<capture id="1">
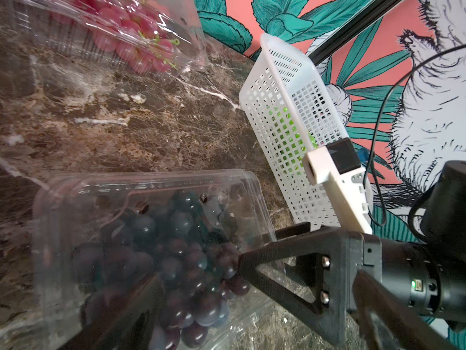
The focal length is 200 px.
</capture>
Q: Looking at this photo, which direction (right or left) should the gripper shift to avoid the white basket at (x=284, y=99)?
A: left
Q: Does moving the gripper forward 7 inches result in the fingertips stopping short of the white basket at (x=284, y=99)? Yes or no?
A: yes
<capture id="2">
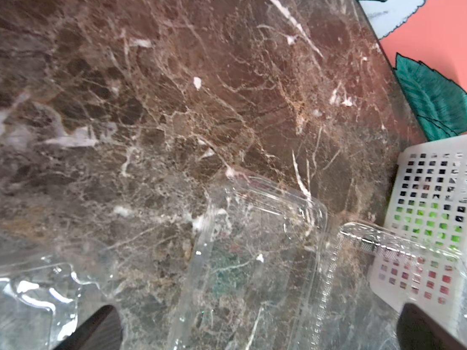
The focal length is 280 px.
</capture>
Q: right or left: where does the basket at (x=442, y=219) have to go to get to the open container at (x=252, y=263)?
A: left
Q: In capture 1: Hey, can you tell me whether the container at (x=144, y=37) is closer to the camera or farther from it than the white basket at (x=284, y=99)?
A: closer
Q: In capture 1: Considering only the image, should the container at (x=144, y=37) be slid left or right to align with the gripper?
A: right
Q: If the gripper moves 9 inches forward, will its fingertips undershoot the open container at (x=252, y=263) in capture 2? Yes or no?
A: no
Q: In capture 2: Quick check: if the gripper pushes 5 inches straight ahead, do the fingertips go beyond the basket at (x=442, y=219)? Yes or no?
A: no
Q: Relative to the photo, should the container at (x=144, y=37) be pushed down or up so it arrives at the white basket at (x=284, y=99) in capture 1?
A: down
